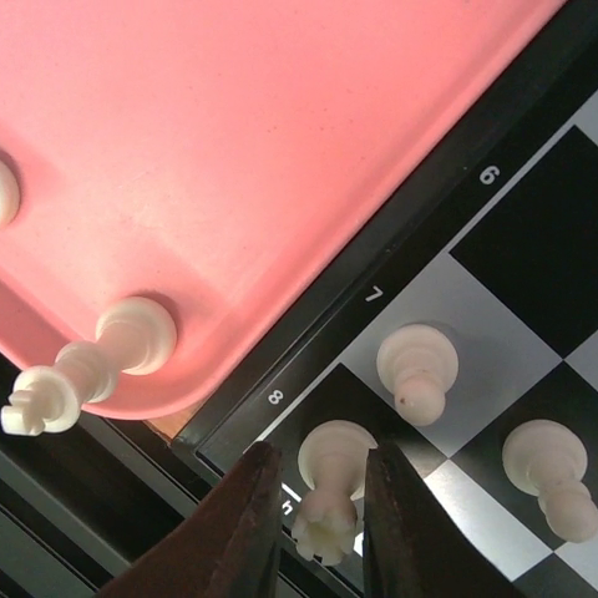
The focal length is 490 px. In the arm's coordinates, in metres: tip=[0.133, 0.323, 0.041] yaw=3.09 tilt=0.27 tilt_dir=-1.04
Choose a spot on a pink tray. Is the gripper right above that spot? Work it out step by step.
Pink tray: pixel (202, 148)
Going straight down, the gripper lands at: (328, 471)
Error right in the picture ~ -0.034 m
Error up in the picture ~ 0.062 m
Picture right, in the arm's axes = (cos(yaw), sin(yaw)) = (cos(3.09), sin(3.09)) = (-0.999, 0.052)
Picture up, in the arm's axes = (-sin(yaw), cos(yaw)) = (-0.052, -0.999)
Move = error right * picture right + error up * picture up = -0.034 * (-0.999, 0.052) + 0.062 * (-0.052, -0.999) = (0.031, -0.064) m
Target = tip + move = (0.133, 0.323) + (0.031, -0.064) = (0.164, 0.259) m
Distance to move = sqrt(0.031**2 + (-0.064)**2) = 0.071 m
Lined up (within 0.02 m)? 0.071 >= 0.02, so no
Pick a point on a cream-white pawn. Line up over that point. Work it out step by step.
Cream-white pawn: pixel (545, 460)
Going straight down, the gripper lands at: (328, 471)
Error right in the picture ~ 0.041 m
Error up in the picture ~ 0.004 m
Picture right, in the arm's axes = (cos(yaw), sin(yaw)) = (cos(3.09), sin(3.09)) = (-0.999, 0.052)
Picture up, in the arm's axes = (-sin(yaw), cos(yaw)) = (-0.052, -0.999)
Move = error right * picture right + error up * picture up = 0.041 * (-0.999, 0.052) + 0.004 * (-0.052, -0.999) = (-0.041, -0.002) m
Target = tip + move = (0.133, 0.323) + (-0.041, -0.002) = (0.092, 0.321) m
Distance to move = sqrt((-0.041)**2 + (-0.002)**2) = 0.041 m
Lined up to begin with (within 0.02 m)? 0.041 >= 0.02, so no
